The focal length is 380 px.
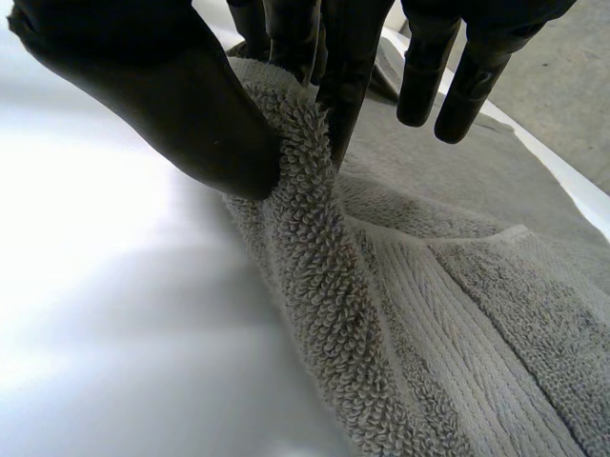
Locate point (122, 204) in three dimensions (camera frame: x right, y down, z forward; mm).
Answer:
(-76, -9, 159)

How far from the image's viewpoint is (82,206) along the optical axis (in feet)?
0.497

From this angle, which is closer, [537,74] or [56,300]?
[56,300]

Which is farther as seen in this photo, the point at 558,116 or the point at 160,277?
the point at 558,116

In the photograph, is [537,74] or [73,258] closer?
[73,258]

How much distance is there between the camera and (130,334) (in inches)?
4.91

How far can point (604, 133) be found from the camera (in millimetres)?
591

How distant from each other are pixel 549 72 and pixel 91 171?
76.1 centimetres

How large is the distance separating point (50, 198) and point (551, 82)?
77.5 cm

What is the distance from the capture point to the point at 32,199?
14.5 centimetres

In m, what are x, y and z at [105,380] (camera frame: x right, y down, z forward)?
(-0.060, 0.047, 0.114)

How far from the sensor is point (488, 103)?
72.3 centimetres

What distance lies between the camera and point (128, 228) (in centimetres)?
15.2

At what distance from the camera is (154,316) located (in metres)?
0.132

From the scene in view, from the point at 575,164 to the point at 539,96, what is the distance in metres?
0.140

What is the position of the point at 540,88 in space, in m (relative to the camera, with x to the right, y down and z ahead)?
(0.429, -0.247, 0.666)

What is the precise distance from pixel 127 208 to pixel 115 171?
0.023 metres

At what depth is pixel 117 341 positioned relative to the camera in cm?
12.2

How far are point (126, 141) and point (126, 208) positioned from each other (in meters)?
0.046

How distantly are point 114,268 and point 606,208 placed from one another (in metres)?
0.661

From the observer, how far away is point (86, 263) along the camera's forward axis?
13.6 centimetres
